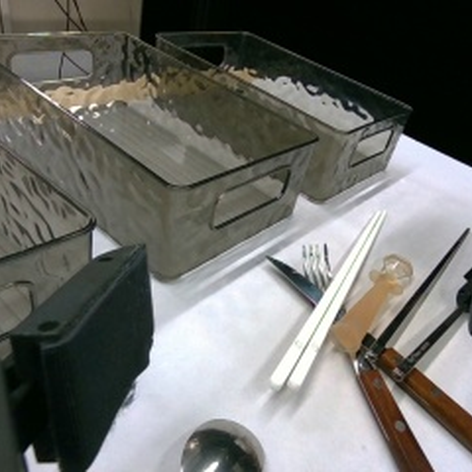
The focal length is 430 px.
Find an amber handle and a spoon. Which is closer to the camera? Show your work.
Amber handle: at (421, 392), depth ~ 25.1 cm
Spoon: at (223, 447), depth ~ 20.0 cm
Compare the depths: 20.0 < 25.1
Answer: spoon
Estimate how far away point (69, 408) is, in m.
0.064
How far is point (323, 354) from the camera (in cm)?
26.8
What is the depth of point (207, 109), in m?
0.414
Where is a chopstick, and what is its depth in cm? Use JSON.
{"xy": [297, 358], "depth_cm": 24.0}
